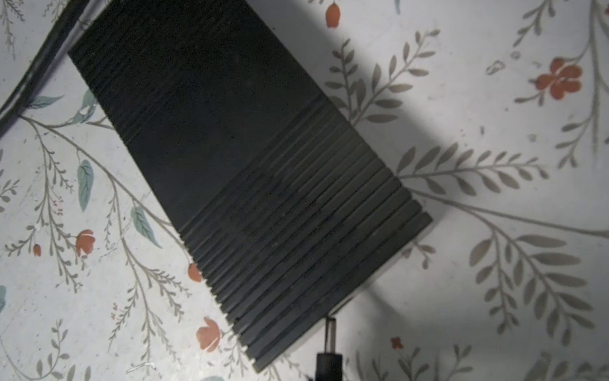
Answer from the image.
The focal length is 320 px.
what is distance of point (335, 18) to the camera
134 mm
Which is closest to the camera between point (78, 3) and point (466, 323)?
point (466, 323)
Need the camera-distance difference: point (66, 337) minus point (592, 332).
65 mm
